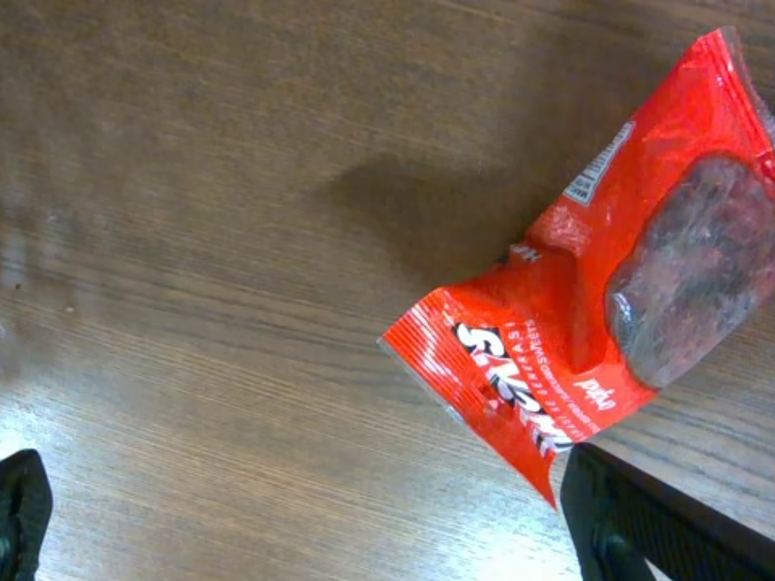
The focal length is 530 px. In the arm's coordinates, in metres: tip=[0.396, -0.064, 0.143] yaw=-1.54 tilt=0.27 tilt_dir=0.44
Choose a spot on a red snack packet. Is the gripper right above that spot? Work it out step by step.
Red snack packet: pixel (546, 344)
Going straight down, the gripper lands at: (344, 297)
Error right in the image ≈ 0.072 m
Error up in the image ≈ -0.002 m
Image right, in the arm's axes = (cos(yaw), sin(yaw)) = (cos(-1.54), sin(-1.54)) = (0.031, -1.000)
Image up, in the arm's axes = (-sin(yaw), cos(yaw)) = (1.000, 0.031)
Move = error right × image right + error up × image up = 0.072 × (0.031, -1.000) + (-0.002) × (1.000, 0.031) = (0.000, -0.072) m
New position = tip + move = (0.396, -0.064) + (0.000, -0.072) = (0.396, -0.136) m
Length of the move = √(0.000² + (-0.072)²) = 0.072 m
Lined up (within 0.02 m)? 0.072 ≥ 0.02, so no
